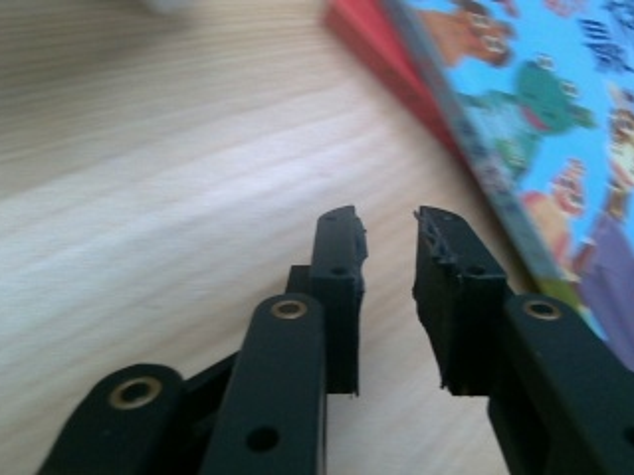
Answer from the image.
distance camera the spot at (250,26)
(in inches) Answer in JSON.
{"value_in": 5.4}
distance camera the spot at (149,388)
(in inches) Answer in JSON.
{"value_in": 2.4}
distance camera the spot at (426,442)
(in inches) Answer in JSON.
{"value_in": 4.8}
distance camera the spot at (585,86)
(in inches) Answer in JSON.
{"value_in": 6.5}
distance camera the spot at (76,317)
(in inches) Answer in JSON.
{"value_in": 3.9}
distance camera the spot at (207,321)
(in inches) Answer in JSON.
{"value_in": 4.3}
